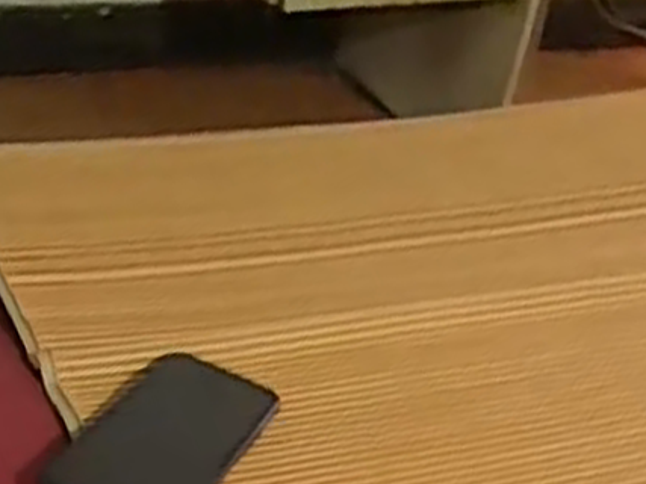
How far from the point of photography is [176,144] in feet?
3.263

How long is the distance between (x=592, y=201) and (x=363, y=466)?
42.3cm

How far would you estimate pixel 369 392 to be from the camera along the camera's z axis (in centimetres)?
76.1

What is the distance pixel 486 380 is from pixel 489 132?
16.08 inches

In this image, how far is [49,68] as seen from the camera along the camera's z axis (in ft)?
7.610

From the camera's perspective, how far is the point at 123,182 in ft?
3.006

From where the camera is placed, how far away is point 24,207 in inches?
34.40

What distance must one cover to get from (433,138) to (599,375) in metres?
0.366

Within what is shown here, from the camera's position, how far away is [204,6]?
7.070 feet

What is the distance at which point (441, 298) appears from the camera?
0.863 m

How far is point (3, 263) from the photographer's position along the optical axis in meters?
0.820

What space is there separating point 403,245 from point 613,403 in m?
0.208

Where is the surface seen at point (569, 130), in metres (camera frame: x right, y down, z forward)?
(0.226, -0.104, 1.174)

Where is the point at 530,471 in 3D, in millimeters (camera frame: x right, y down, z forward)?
(118, 132, 719)

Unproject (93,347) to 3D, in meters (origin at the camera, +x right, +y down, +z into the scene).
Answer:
(-0.146, 0.067, 0.755)

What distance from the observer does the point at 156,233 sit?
871 millimetres

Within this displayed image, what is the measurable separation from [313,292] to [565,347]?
170mm
